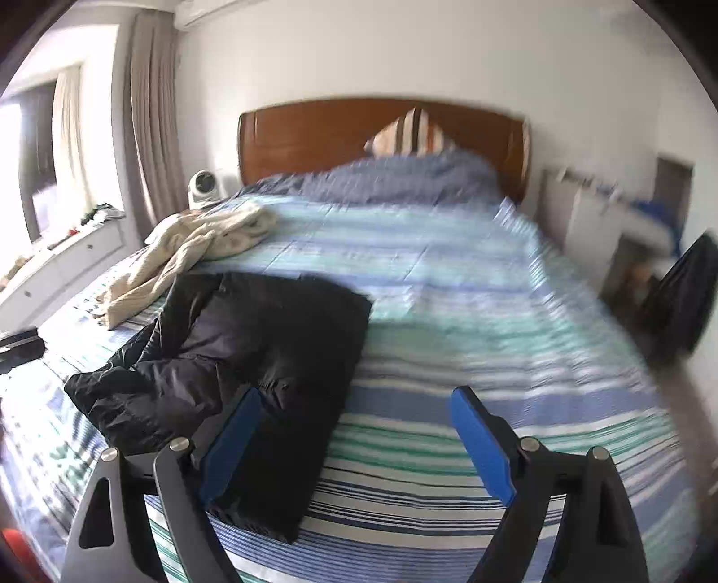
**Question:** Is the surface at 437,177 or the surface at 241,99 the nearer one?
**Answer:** The surface at 437,177.

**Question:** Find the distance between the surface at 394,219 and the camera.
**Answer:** 95.5 centimetres.

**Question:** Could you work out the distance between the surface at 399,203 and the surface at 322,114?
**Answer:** 80.3 centimetres.

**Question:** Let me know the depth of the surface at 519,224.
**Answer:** 92.1 centimetres.

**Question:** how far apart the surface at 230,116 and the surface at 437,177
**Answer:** 149.2 centimetres.

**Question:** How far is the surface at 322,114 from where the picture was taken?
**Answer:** 129.1 centimetres.

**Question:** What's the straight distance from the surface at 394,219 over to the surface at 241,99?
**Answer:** 149.8 centimetres.

